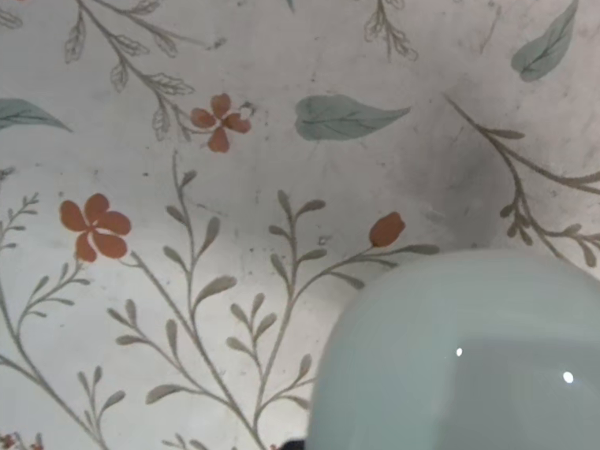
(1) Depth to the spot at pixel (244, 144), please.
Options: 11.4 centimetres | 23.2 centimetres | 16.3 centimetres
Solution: 16.3 centimetres
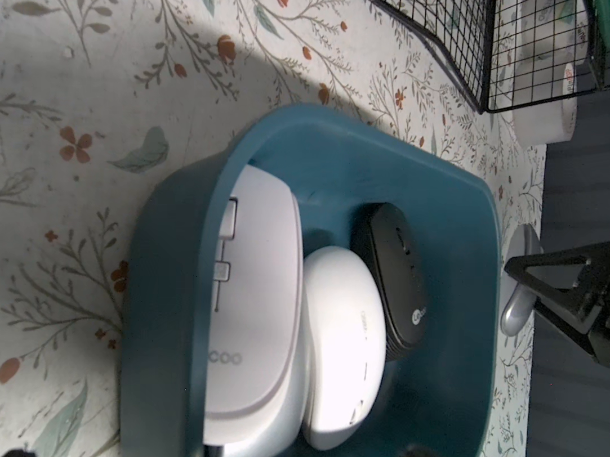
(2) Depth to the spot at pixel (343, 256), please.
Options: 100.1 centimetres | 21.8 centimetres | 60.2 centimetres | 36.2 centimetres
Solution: 21.8 centimetres
